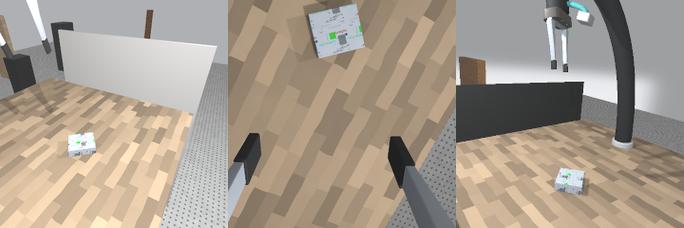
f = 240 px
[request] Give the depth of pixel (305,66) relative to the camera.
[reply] Approximately 42.2 cm
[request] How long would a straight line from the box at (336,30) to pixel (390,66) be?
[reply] Approximately 12.5 cm
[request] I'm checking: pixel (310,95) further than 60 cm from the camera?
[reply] Nope
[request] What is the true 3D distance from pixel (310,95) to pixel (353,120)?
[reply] Approximately 9.5 cm
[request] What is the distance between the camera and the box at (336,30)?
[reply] Approximately 39.2 cm
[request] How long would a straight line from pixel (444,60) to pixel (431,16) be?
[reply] Approximately 8.5 cm
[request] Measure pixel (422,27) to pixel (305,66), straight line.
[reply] Approximately 22.5 cm
